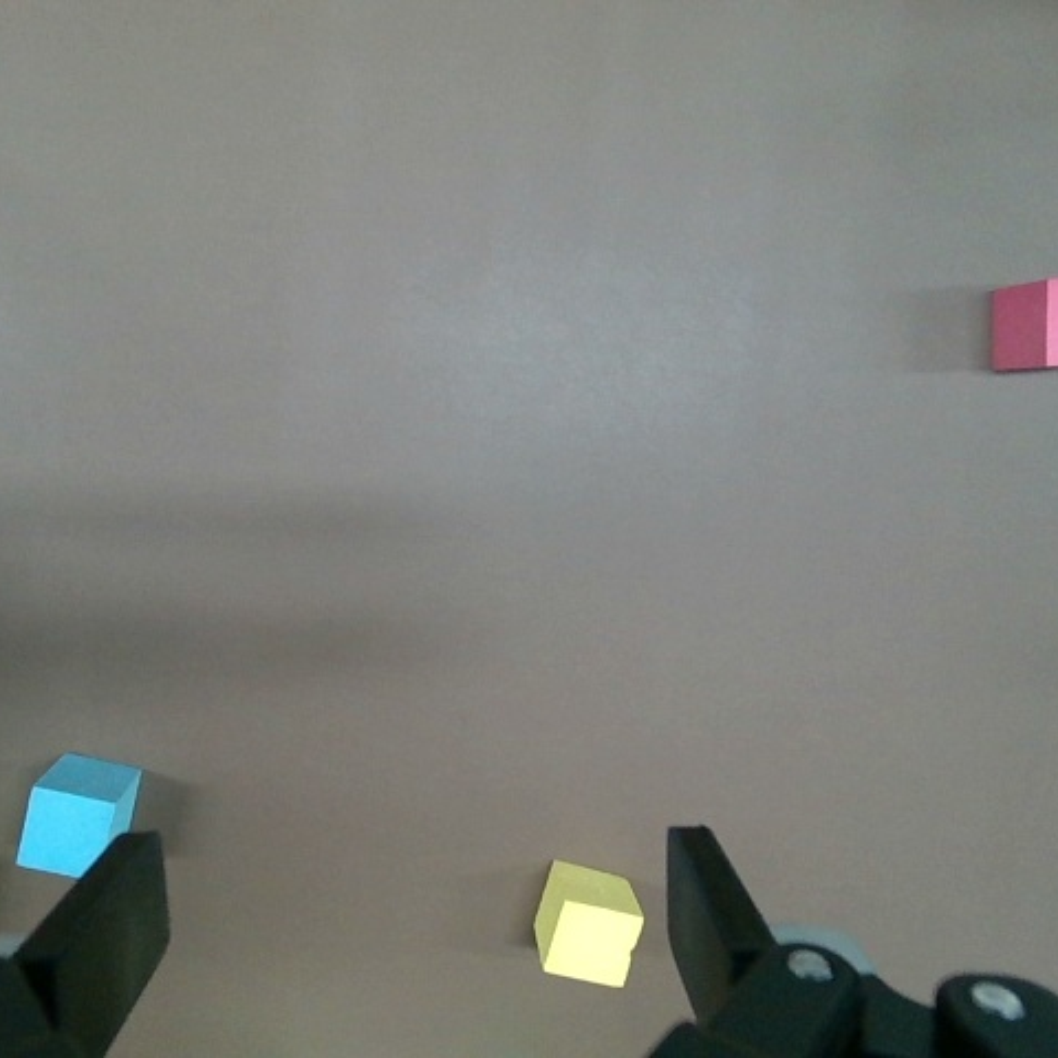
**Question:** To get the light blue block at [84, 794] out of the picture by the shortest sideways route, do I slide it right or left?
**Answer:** left

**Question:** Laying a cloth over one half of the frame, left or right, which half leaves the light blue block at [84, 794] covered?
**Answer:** left

